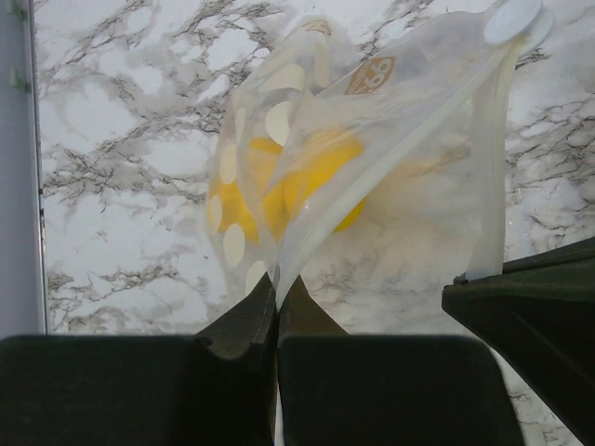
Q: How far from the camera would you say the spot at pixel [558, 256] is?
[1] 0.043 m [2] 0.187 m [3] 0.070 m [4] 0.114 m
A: [4] 0.114 m
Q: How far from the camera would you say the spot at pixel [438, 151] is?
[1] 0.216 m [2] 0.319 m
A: [2] 0.319 m
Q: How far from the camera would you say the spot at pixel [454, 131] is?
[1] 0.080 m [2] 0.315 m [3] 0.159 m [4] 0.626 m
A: [2] 0.315 m
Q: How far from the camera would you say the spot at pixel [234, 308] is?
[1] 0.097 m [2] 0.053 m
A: [1] 0.097 m
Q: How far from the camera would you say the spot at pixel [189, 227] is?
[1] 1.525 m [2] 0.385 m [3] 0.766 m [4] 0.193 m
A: [2] 0.385 m
